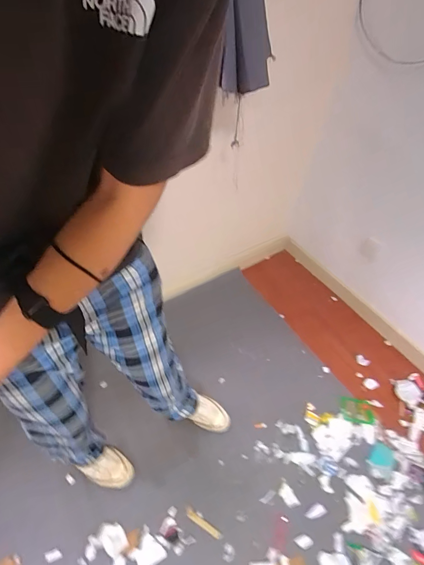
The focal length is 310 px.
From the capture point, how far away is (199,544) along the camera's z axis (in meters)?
0.97

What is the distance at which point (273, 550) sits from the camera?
0.97m

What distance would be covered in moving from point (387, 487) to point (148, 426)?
876 mm

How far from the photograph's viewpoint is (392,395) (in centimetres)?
131.0

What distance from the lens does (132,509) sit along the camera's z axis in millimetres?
1024

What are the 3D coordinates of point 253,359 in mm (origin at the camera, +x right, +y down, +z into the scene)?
(179, 338, 1371)

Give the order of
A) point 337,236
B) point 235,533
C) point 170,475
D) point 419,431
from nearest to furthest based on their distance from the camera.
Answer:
point 235,533 < point 170,475 < point 419,431 < point 337,236

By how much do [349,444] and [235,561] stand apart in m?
0.56

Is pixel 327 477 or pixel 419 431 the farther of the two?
pixel 419 431

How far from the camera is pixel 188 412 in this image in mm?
1108

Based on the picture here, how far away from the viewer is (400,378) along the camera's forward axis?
1349mm

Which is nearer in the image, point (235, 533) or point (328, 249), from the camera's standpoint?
point (235, 533)

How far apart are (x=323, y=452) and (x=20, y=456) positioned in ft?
3.52

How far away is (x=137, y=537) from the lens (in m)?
0.98

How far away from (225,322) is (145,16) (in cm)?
136.1

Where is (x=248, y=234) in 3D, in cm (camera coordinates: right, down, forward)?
(20.2, -26.2, 173.1)

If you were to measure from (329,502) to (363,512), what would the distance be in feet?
0.37

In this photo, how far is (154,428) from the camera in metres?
1.20

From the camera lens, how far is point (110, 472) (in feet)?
3.46

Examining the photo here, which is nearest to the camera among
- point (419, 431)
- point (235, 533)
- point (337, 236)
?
point (235, 533)

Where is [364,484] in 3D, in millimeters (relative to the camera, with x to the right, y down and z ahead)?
(536, 707, 1102)

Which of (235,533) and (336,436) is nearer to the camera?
(235,533)

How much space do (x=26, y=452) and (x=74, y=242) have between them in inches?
43.59
